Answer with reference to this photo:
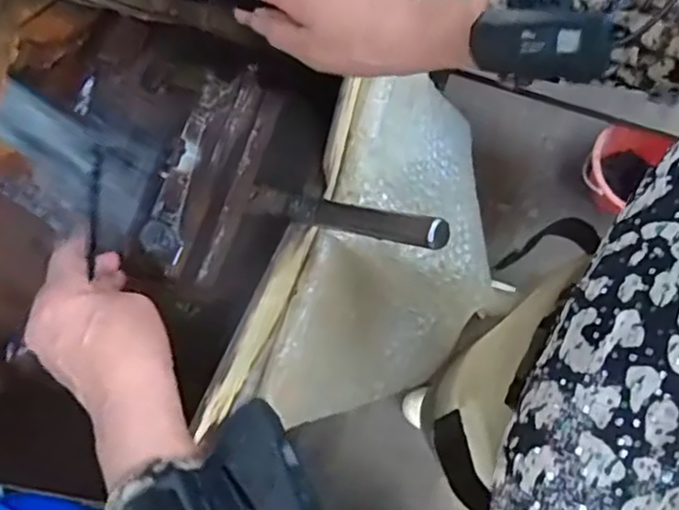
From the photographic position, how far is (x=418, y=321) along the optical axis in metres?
0.620

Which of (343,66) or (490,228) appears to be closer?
(343,66)

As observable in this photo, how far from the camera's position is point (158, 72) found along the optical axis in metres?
0.643

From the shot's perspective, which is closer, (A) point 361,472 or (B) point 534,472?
(B) point 534,472

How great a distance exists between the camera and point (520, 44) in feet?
1.065

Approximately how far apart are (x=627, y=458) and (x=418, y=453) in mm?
1125

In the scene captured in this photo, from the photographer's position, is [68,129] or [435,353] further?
[435,353]

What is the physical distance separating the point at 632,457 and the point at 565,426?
27 mm

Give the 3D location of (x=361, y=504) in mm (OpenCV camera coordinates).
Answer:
(46, 488, 1258)

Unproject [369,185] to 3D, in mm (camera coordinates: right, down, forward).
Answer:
(28, -62, 562)

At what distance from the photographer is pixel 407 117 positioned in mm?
622

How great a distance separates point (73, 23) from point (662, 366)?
0.495 m

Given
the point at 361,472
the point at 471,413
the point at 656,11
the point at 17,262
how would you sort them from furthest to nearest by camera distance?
the point at 361,472 → the point at 17,262 → the point at 471,413 → the point at 656,11

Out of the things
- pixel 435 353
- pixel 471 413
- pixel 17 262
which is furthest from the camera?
pixel 435 353

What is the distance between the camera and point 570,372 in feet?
0.766

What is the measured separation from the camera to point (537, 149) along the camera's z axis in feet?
4.284

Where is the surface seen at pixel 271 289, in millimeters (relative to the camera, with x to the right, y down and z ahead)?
(-48, 24, 462)

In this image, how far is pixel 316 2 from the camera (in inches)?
15.41

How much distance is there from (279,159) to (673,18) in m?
0.346

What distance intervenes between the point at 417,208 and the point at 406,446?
0.812 metres

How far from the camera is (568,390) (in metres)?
0.230

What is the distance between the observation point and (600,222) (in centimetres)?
132.6

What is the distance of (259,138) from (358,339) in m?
0.224
